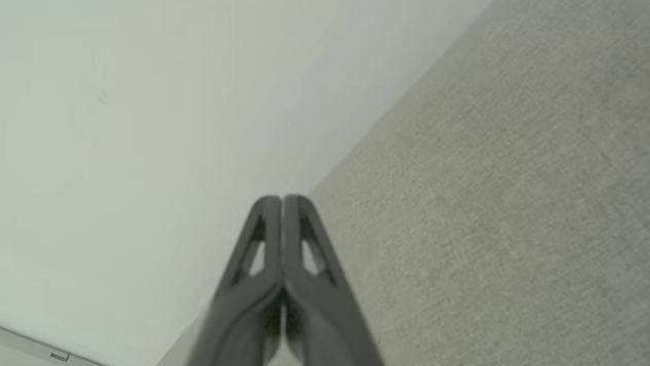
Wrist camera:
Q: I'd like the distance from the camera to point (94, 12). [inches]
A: 23.5
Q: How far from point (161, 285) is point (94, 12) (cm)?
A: 49.7
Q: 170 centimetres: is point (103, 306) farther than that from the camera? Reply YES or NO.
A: NO.
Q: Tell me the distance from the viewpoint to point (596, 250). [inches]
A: 8.6
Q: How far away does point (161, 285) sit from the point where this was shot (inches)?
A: 35.1
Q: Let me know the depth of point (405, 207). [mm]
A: 352
